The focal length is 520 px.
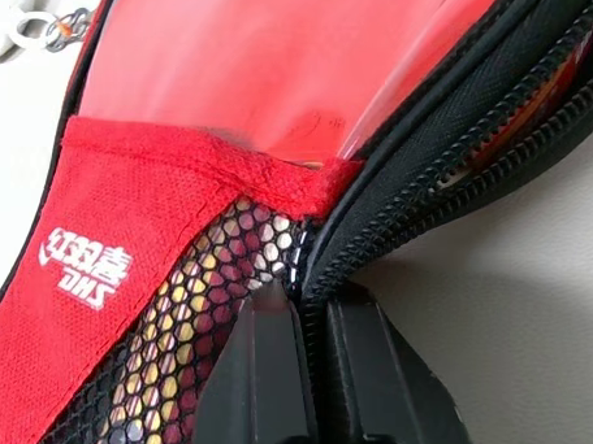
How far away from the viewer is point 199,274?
10.0 centimetres

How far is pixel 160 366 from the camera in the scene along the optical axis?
0.313ft

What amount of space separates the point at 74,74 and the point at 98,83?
1.8 cm

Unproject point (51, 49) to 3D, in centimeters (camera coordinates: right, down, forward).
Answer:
(-11.9, -8.4, 24.4)

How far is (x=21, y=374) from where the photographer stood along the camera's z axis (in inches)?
4.77

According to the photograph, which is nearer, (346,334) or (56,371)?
(346,334)

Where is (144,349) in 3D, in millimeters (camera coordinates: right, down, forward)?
(-30, 26, 99)

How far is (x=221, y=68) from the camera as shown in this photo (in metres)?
0.128

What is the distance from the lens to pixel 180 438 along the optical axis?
0.289 ft

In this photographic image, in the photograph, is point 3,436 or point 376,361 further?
point 3,436

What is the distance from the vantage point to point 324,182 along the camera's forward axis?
9.0 centimetres

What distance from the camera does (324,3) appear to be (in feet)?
0.377

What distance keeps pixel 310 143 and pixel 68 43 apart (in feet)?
0.618

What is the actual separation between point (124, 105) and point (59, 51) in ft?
0.372

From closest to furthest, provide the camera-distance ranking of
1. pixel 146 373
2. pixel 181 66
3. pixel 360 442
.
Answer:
pixel 360 442, pixel 146 373, pixel 181 66

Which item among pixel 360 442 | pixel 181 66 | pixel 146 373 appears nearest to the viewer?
pixel 360 442

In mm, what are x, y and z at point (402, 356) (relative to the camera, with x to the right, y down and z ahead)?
(14, 18, 70)

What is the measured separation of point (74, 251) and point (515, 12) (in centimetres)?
10.6

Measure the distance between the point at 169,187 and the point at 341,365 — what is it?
64 millimetres

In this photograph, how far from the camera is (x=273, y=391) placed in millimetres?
63

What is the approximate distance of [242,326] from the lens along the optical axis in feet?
0.258

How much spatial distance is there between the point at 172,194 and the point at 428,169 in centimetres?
5.9

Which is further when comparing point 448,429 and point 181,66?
point 181,66
